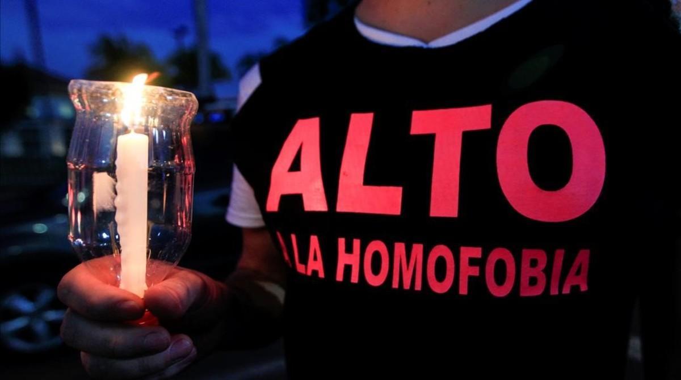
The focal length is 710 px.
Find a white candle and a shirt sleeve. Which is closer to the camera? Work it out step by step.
White candle: at (133, 193), depth ~ 43.8 cm
Shirt sleeve: at (239, 185), depth ~ 77.3 cm
Depths: 43.8 < 77.3
Closer: white candle
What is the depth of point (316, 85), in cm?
68.9
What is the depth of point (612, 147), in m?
0.556
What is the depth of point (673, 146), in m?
0.556
